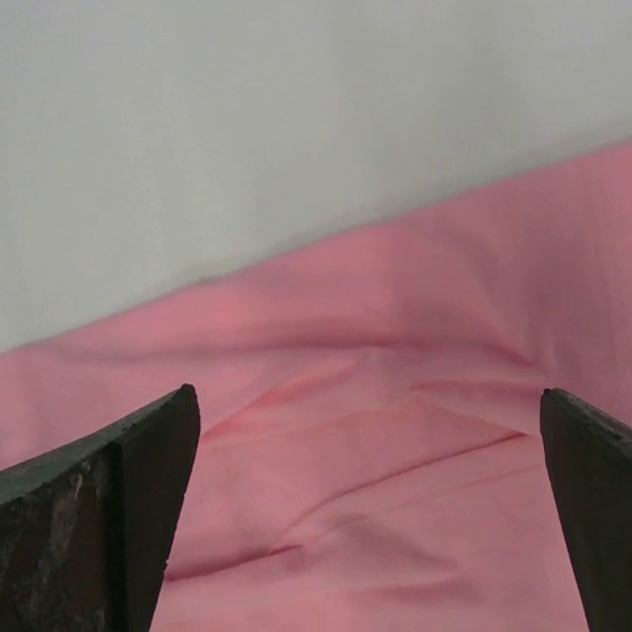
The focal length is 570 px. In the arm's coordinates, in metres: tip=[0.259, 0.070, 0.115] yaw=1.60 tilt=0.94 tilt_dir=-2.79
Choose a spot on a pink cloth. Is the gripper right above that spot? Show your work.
Pink cloth: pixel (369, 354)
Where the gripper would land: (465, 370)
Gap right in the image ≈ -0.045 m
Gap up in the image ≈ 0.005 m
Image right, in the arm's axes = (cos(yaw), sin(yaw)) = (cos(1.60), sin(1.60)) = (-0.029, 1.000)
Image up, in the arm's axes = (-sin(yaw), cos(yaw)) = (-1.000, -0.029)
Move = gap right × image right + gap up × image up = -0.045 × (-0.029, 1.000) + 0.005 × (-1.000, -0.029) = (-0.004, -0.045) m
Goal = tip + move = (0.259, 0.070) + (-0.004, -0.045) = (0.255, 0.025) m
Distance to move = √((-0.004)² + (-0.045)²) = 0.045 m
Lined up (within 0.02 m)? 0.045 ≥ 0.02, so no
